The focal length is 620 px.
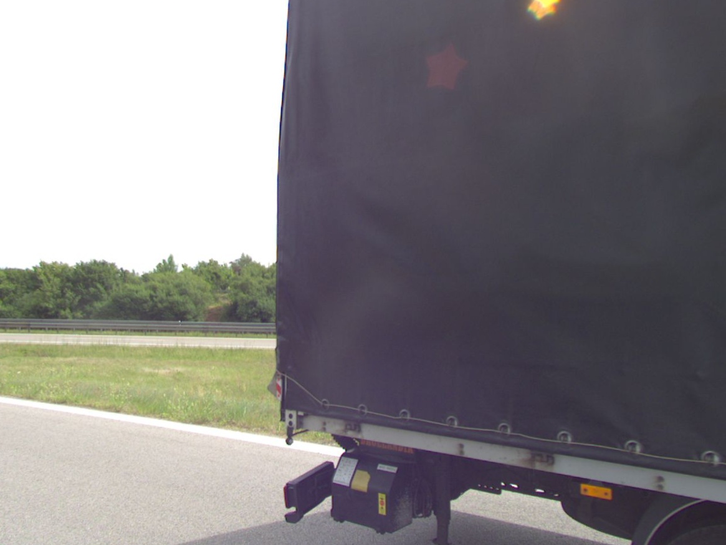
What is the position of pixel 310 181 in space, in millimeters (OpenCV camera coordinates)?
(-285, -465, 3299)

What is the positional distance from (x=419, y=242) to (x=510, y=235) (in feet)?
1.41

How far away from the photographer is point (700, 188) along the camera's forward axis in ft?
7.80

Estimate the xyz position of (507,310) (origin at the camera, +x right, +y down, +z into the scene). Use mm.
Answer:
(581, 153, 2656)

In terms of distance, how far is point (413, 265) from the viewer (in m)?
2.93

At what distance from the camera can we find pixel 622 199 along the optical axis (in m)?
2.51

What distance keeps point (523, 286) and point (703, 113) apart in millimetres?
824

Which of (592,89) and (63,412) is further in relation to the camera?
(63,412)

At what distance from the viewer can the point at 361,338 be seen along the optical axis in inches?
121

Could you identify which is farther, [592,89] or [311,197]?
[311,197]

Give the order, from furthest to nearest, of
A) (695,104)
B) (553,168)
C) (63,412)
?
(63,412), (553,168), (695,104)

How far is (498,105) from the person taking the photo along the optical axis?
8.98ft

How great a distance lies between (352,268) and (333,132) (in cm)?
69

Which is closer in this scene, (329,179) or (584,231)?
(584,231)

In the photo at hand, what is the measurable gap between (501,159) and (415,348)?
0.87 m

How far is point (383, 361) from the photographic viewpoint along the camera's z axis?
119 inches

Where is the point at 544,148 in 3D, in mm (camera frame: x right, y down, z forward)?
(716, -481, 2672)

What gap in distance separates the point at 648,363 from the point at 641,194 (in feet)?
1.96

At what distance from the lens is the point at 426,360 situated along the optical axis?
2915 mm

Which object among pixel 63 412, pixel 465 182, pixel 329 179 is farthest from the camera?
pixel 63 412

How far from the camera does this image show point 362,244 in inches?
122

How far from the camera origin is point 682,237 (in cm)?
240

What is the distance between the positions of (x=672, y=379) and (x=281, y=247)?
74.8 inches
